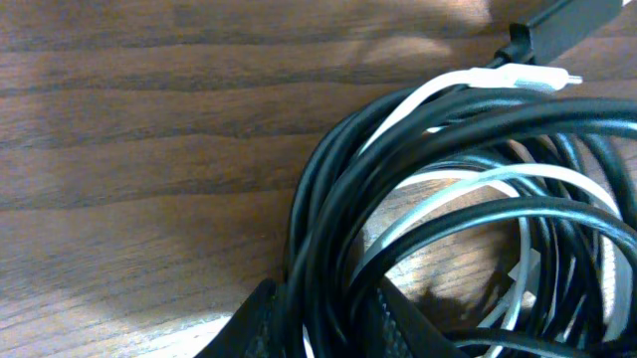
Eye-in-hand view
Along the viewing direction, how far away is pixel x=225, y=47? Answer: The camera is 7.6 cm from pixel x=225, y=47.
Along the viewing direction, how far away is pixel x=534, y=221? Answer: The camera is 10.1 cm from pixel x=534, y=221.
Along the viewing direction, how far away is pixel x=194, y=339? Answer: The camera is 9.3 cm from pixel x=194, y=339.
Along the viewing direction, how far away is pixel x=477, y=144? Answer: The camera is 7.1 cm from pixel x=477, y=144.
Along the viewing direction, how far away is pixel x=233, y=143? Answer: The camera is 8.2 cm from pixel x=233, y=143.
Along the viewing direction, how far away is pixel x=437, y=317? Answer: The camera is 11.2 cm from pixel x=437, y=317.
